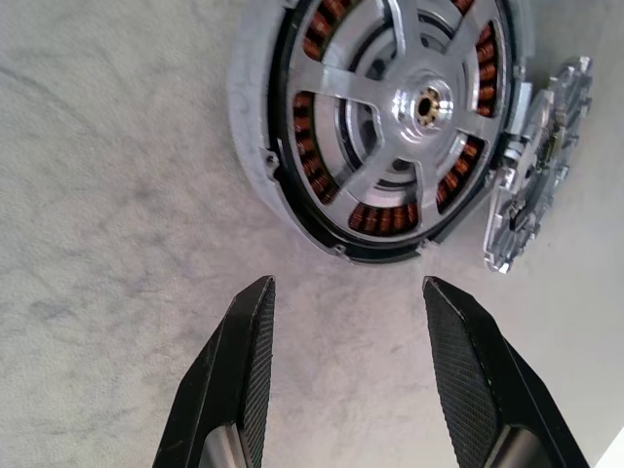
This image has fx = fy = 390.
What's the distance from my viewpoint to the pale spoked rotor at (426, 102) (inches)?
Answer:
Roughly 4.7 in from the viewpoint.
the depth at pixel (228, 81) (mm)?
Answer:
Roughly 107 mm from the viewpoint.
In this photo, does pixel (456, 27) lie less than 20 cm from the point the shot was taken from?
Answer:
yes
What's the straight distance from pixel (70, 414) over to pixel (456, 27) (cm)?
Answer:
Close to 17.3 cm.
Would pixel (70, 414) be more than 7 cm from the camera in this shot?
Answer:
yes
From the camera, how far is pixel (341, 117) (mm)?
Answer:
111 mm from the camera.
